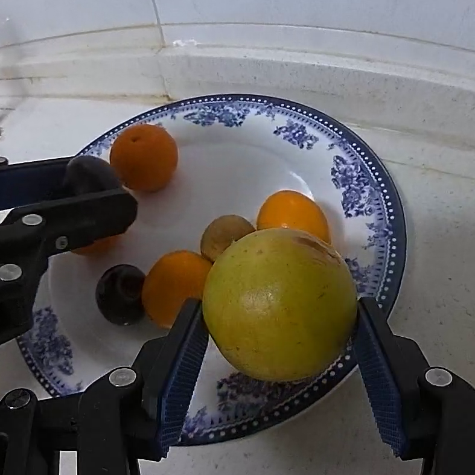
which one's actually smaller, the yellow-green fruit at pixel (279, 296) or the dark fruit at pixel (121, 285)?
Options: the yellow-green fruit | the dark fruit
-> the dark fruit
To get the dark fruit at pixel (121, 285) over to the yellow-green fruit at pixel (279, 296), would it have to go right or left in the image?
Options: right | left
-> right
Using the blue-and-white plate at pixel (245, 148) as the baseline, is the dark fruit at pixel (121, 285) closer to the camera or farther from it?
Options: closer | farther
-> closer
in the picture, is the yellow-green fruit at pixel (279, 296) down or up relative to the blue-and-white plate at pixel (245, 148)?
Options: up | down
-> down
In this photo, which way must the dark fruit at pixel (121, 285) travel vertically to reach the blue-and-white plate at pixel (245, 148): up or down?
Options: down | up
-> up
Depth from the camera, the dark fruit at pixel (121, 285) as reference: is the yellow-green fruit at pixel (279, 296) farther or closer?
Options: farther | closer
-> closer
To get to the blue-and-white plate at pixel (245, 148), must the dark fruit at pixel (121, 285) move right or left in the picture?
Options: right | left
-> right
